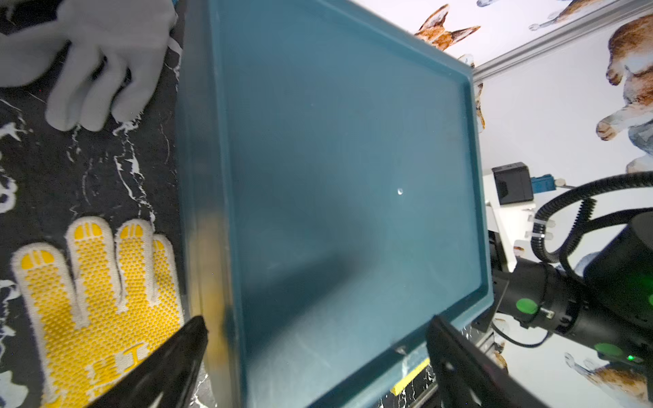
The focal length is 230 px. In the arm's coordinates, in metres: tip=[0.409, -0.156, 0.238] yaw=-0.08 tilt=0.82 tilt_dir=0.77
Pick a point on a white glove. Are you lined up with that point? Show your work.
White glove: at (99, 52)
Spot straight below the gripper: (319, 328)
Gap right in the image ≈ -0.112 m
Gap up in the image ≈ 0.191 m
Image right, in the arm's axes = (cos(yaw), sin(yaw)) = (cos(-0.08), sin(-0.08)) = (0.997, -0.080)
Image up, in the arm's axes = (-sin(yaw), cos(yaw)) = (0.080, 0.997)
Move = gap right × image right + gap up × image up = -0.112 × (0.997, -0.080) + 0.191 × (0.080, 0.997) = (-0.096, 0.199) m
Goal = tip + move = (0.409, -0.156) + (-0.096, 0.199) = (0.313, 0.043) m
Length of the move = √((-0.096)² + 0.199²) = 0.221 m
Lined up (within 0.02 m)? 0.221 ≥ 0.02, so no
